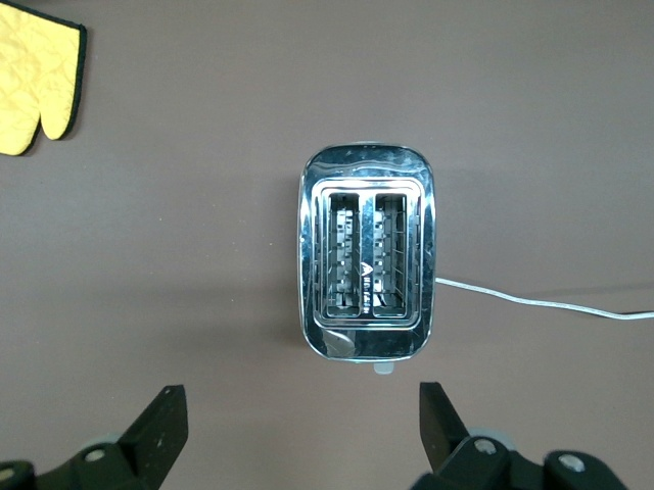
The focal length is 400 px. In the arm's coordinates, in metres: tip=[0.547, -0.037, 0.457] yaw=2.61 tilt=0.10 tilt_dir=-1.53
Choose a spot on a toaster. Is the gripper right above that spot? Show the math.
Toaster: at (368, 265)
Going straight down, the gripper lands at: (331, 288)
Gap right in the image ≈ 0.042 m
Gap up in the image ≈ 0.027 m
Image right, in the arm's axes = (cos(yaw), sin(yaw)) = (cos(2.61), sin(2.61)) = (-0.862, 0.507)
Image up, in the arm's axes = (-sin(yaw), cos(yaw)) = (-0.507, -0.862)
Move = gap right × image right + gap up × image up = 0.042 × (-0.862, 0.507) + 0.027 × (-0.507, -0.862) = (-0.050, -0.002) m
Goal = tip + move = (0.547, -0.037) + (-0.050, -0.002) = (0.497, -0.039) m
Distance to move = √((-0.050)² + (-0.002)²) = 0.050 m
Lined up (within 0.02 m)? 0.050 ≥ 0.02, so no
